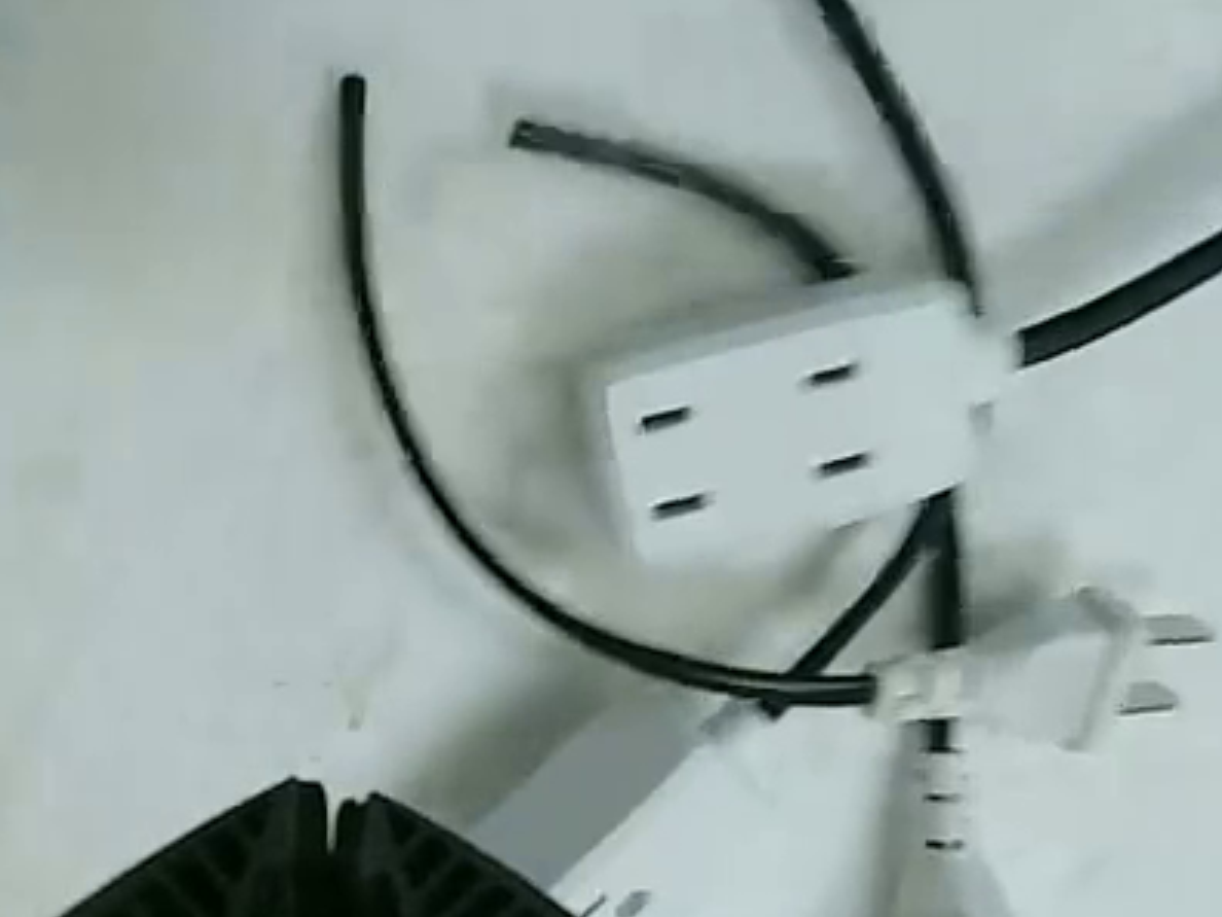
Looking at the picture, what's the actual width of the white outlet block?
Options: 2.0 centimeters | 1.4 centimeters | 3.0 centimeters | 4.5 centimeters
3.0 centimeters

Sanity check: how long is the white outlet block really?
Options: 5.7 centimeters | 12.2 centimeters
5.7 centimeters

